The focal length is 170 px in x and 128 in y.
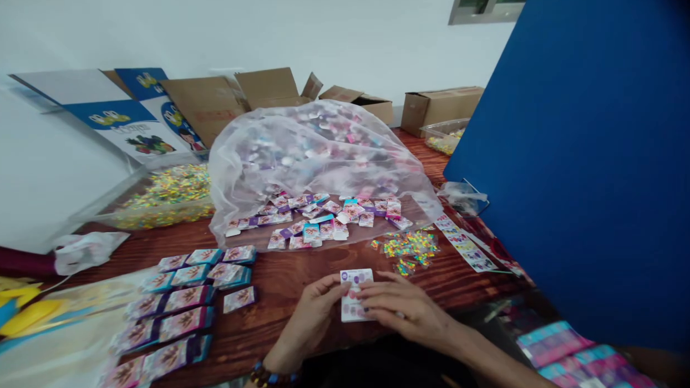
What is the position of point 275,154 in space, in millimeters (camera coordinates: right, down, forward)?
(-252, -190, 645)

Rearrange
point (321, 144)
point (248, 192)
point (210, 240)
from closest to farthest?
point (210, 240), point (248, 192), point (321, 144)

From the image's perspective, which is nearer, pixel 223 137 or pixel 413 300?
pixel 413 300

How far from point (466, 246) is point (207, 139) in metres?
1.213

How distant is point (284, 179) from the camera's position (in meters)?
0.639

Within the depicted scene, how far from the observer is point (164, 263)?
0.420 m

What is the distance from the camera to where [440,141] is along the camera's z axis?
2.853 feet

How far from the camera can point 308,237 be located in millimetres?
458

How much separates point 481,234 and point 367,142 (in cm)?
58.6

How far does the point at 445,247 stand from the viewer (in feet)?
1.438

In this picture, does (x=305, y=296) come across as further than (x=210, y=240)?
No

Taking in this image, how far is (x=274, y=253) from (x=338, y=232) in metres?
0.181

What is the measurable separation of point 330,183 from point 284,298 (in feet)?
1.441

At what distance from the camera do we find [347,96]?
0.813 m

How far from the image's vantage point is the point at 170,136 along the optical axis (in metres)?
0.737

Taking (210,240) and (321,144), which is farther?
(321,144)

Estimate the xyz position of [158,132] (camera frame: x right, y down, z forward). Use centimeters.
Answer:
(-72.2, -31.7, 70.8)

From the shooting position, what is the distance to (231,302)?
36.5 centimetres

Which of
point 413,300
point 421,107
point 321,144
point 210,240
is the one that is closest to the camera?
point 413,300

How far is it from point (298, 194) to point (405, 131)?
912 mm

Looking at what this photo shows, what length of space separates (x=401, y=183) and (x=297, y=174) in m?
0.395

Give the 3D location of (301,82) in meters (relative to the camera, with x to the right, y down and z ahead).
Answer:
(-0.184, -0.639, 0.761)

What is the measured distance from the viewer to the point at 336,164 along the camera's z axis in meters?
0.621
